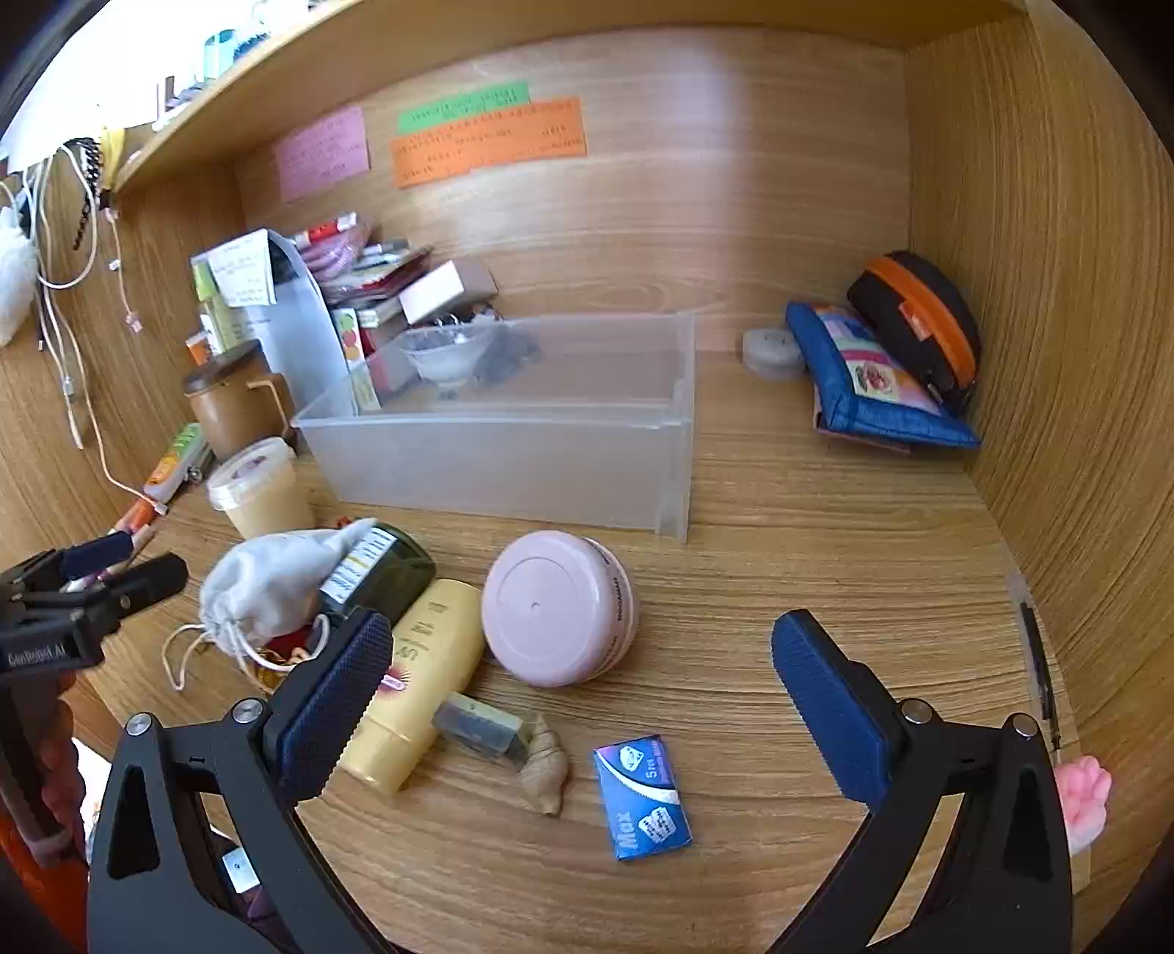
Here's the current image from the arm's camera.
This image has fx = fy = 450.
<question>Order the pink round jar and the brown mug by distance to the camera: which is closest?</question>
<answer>the pink round jar</answer>
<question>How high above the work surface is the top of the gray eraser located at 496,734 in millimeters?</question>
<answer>25 mm</answer>
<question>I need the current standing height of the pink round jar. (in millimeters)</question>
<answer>59 mm</answer>
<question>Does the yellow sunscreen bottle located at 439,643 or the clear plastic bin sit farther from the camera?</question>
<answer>the clear plastic bin</answer>
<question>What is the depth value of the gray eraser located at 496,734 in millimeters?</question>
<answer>145 mm</answer>
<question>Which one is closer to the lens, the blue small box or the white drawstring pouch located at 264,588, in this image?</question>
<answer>the blue small box</answer>
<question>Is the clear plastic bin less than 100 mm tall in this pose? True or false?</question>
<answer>true</answer>
